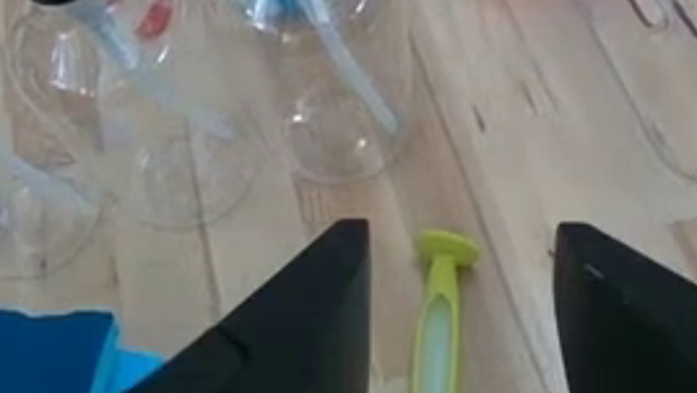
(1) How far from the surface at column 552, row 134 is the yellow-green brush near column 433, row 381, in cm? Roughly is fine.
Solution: Straight line: 13 cm.
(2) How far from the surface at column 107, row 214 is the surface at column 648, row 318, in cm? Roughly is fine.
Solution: Straight line: 37 cm.
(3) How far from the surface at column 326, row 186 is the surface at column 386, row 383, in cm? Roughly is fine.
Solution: Straight line: 10 cm.
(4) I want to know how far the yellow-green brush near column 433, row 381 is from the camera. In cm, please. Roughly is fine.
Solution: The depth is 36 cm.
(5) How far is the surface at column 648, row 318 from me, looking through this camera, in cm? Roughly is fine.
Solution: About 8 cm.
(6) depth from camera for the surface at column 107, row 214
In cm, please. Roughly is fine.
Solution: It's 42 cm away.
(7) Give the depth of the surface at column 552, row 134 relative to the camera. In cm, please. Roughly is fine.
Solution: That's 41 cm.
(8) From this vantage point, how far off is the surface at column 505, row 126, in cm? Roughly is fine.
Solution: Estimated at 41 cm.
